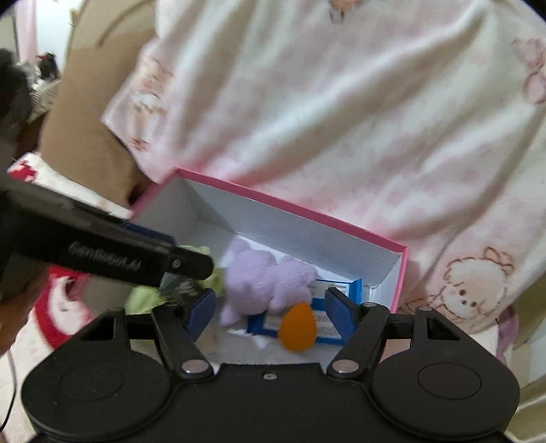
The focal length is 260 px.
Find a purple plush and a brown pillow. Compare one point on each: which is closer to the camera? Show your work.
Purple plush: pixel (258, 285), depth ≈ 26.4 cm
Brown pillow: pixel (78, 147), depth ≈ 41.5 cm
Depths: 26.4 < 41.5
Answer: purple plush
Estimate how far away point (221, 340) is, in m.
0.271
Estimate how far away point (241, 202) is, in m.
0.296
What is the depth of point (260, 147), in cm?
26.8
